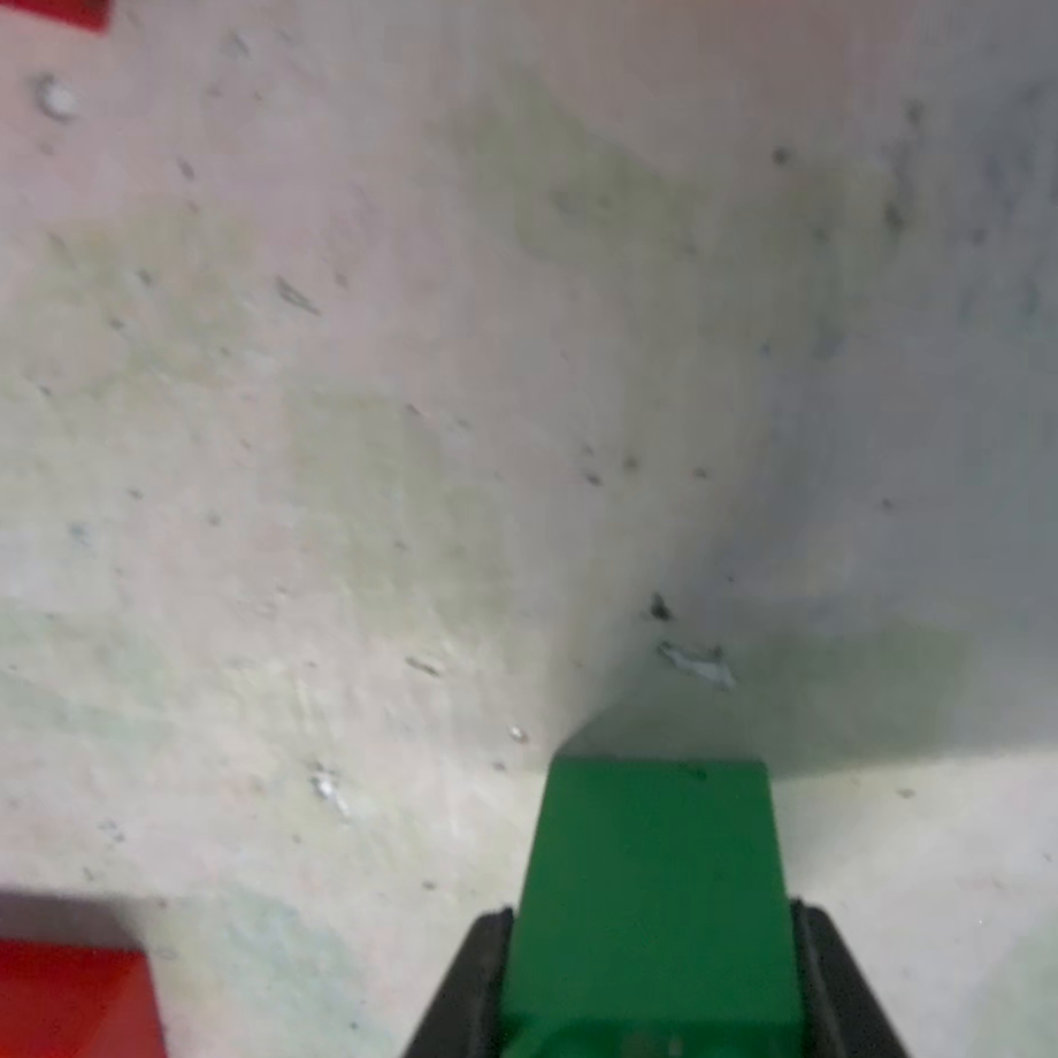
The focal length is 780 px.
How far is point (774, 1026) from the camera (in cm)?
7.4
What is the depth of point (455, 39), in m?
0.08
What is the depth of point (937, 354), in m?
0.09
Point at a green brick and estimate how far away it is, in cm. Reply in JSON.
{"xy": [650, 986], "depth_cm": 7.8}
